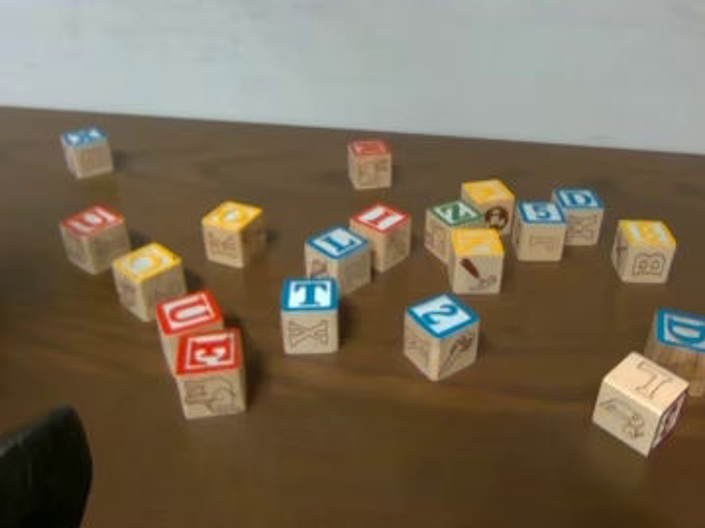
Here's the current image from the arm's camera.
- Tell me if the block at pixel [641, 389] would slide into a 1 inch opening without touching the sides. Return a boolean.
- false
- Which is nearer to the camera, would you say: the blue-edged cube at pixel [311, 295] or the block at pixel [641, 389]?
- the block
- Find the true width of the blue-edged cube at pixel [311, 295].
- 1.1 inches
